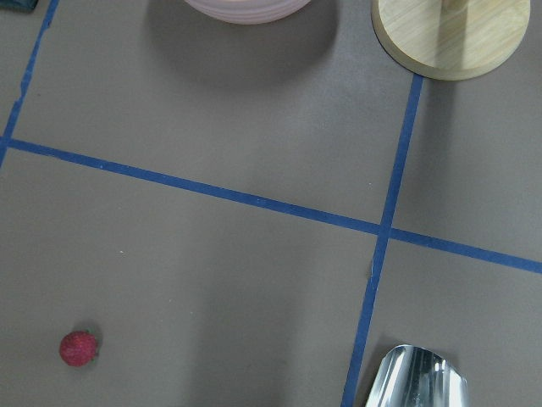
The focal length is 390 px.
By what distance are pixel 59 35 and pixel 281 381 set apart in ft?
1.390

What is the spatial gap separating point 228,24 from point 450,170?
26.8 cm

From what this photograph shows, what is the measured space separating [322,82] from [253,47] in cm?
8.1

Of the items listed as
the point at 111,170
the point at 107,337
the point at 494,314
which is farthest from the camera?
the point at 111,170

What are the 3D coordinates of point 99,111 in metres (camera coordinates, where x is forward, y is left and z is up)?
(0.406, 0.179, 0.094)

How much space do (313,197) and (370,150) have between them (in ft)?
0.234

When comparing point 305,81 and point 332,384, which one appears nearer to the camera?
point 332,384

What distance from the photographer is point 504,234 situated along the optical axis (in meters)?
0.355

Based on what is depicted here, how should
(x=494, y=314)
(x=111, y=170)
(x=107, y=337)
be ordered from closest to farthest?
(x=494, y=314) → (x=107, y=337) → (x=111, y=170)

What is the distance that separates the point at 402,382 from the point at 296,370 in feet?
0.299

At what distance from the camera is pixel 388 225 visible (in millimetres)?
365

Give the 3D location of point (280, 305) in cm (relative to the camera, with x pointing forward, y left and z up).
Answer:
(36.3, -0.8, -9.6)

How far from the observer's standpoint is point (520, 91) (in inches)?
14.66

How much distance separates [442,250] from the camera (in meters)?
0.357

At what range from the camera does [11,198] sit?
401 mm

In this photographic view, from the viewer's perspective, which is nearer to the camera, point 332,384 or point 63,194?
point 332,384

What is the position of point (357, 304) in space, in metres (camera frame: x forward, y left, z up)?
(0.357, -0.078, -0.093)

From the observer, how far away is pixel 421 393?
12.96 inches

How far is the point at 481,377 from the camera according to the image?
0.339 m

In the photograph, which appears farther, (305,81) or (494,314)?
(305,81)

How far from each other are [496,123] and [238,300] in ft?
0.970

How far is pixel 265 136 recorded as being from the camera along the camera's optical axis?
38.7 centimetres

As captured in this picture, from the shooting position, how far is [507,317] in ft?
1.131
